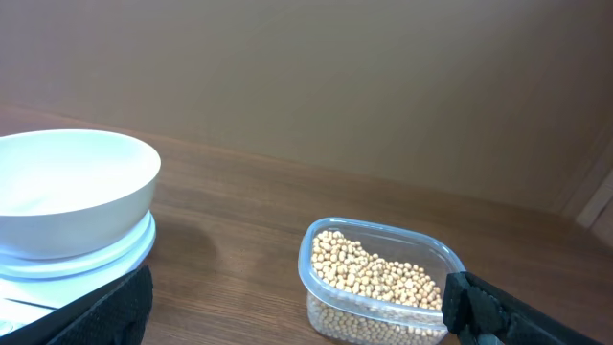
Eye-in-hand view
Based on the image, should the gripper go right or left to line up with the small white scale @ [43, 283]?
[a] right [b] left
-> b
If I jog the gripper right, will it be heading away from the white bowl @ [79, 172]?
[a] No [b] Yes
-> b
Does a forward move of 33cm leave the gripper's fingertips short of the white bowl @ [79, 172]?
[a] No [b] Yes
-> a
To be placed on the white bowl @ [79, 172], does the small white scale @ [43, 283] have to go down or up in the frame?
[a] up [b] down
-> a
